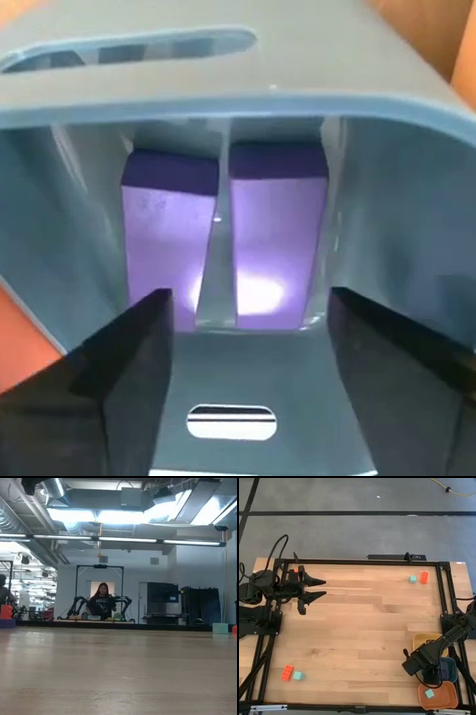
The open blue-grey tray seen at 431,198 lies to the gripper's right.
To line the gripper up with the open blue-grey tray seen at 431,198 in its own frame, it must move 35 mm up.
